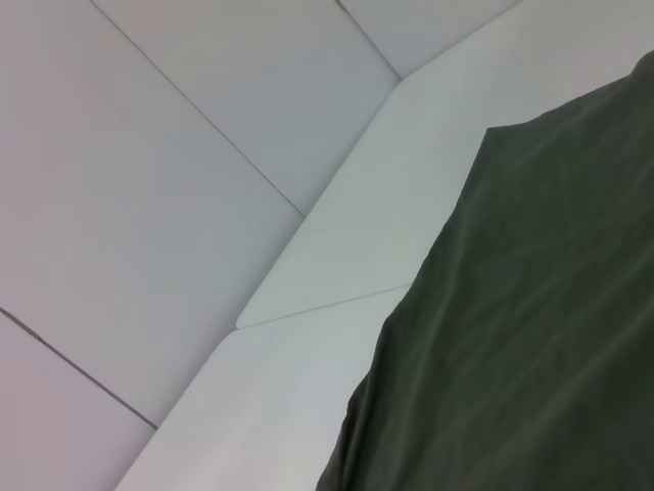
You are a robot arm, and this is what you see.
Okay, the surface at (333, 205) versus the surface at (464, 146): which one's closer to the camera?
the surface at (464, 146)
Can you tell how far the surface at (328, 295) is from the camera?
roughly 692 mm
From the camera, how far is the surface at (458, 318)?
roughly 456 mm
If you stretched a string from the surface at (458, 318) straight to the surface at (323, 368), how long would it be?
roughly 164 mm
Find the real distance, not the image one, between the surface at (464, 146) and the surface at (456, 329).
roughly 328 mm
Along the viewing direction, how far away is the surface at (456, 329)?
roughly 448 mm
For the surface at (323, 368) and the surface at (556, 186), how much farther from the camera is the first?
roughly 78 mm
